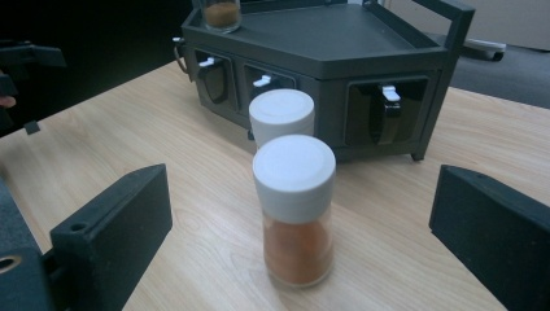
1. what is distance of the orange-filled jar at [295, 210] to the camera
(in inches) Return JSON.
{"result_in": 8.0}
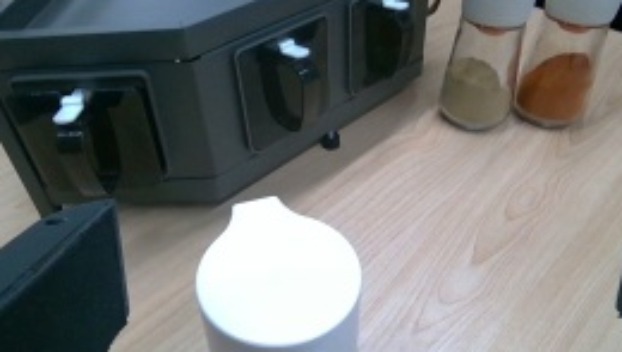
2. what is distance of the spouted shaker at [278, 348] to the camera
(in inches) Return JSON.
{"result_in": 8.0}
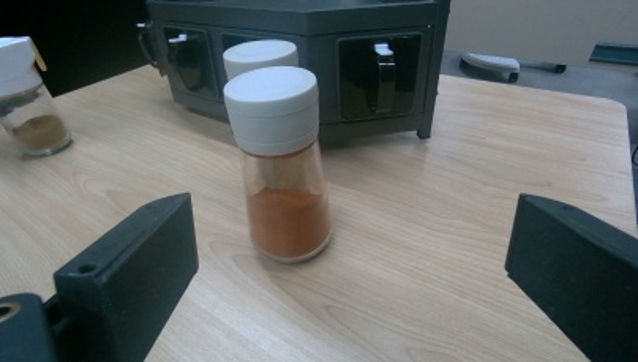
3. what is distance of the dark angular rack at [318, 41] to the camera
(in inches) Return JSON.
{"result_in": 13.7}
